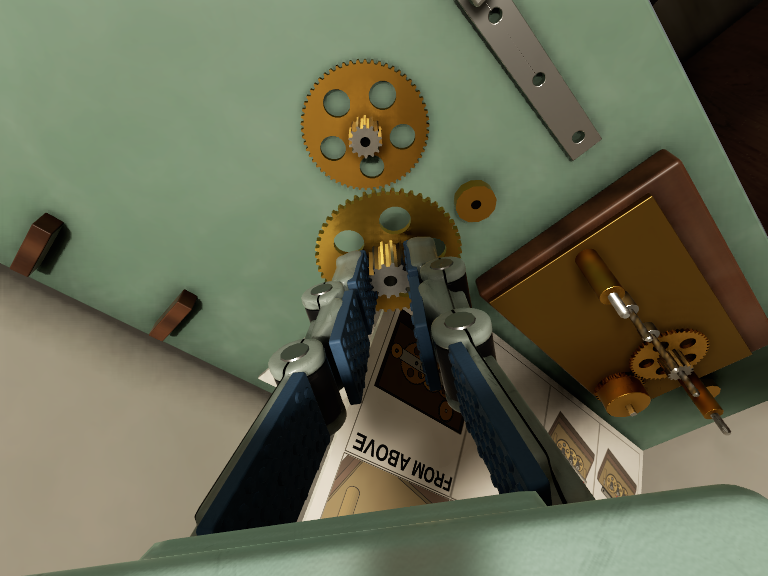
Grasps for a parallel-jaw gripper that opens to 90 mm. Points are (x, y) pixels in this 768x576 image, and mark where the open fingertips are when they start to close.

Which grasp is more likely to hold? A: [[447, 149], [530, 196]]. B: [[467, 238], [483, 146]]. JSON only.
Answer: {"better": "B", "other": "slips"}

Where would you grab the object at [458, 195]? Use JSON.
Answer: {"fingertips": [[439, 210], [507, 180]]}

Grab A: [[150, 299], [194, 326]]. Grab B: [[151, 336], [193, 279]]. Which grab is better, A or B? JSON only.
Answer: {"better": "A", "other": "blocked"}

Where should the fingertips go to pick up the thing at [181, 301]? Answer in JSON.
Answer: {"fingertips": [[154, 300], [195, 321]]}

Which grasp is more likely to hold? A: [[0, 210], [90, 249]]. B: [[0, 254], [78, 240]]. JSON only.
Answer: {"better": "A", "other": "slips"}

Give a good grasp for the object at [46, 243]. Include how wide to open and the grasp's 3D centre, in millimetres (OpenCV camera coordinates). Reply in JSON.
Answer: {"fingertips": [[13, 227], [67, 255]], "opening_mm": 35, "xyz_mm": [-241, -32, 294]}

